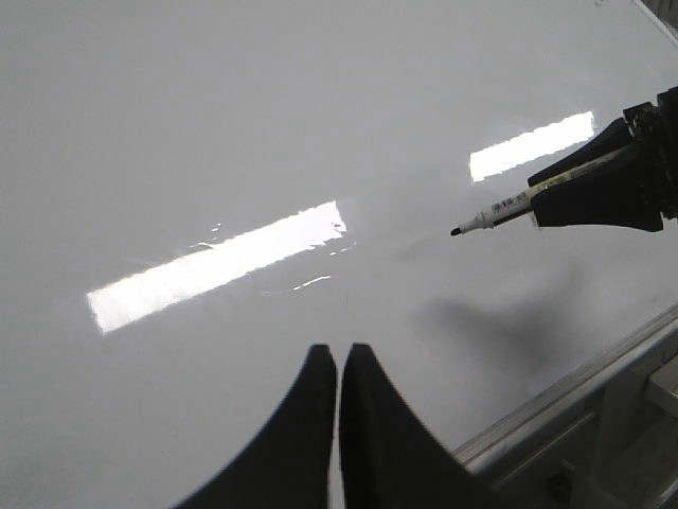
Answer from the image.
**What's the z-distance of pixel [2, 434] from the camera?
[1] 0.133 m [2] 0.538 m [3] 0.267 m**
[3] 0.267 m

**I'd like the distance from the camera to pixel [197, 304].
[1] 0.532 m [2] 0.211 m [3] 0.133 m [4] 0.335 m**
[4] 0.335 m

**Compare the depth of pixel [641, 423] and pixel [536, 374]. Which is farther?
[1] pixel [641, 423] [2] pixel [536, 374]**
[1] pixel [641, 423]

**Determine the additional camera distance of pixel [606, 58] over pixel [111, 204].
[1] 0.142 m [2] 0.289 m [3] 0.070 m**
[2] 0.289 m

